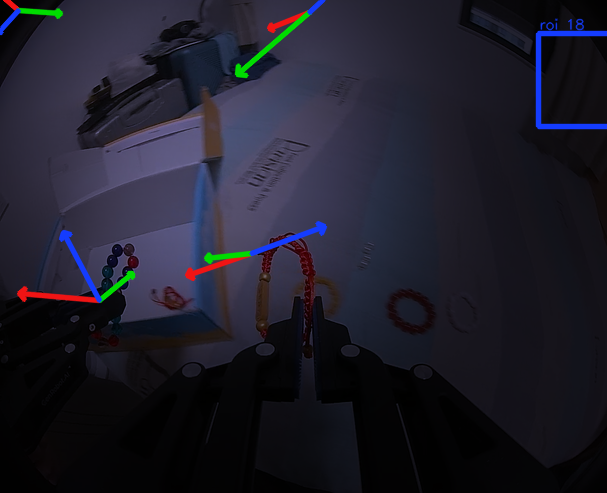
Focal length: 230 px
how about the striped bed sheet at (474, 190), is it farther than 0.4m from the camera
yes
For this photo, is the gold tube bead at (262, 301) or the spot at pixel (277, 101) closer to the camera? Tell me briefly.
Going with the gold tube bead at (262, 301).
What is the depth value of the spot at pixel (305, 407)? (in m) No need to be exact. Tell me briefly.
Maybe 0.24m.
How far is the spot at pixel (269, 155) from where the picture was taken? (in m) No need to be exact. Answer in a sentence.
Its depth is about 0.52m.
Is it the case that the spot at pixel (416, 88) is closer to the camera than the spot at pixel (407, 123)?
no
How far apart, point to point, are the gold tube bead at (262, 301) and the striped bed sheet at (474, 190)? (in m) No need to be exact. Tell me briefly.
Around 0.62m, point to point.
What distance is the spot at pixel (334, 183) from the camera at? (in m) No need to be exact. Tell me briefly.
0.47m, roughly.
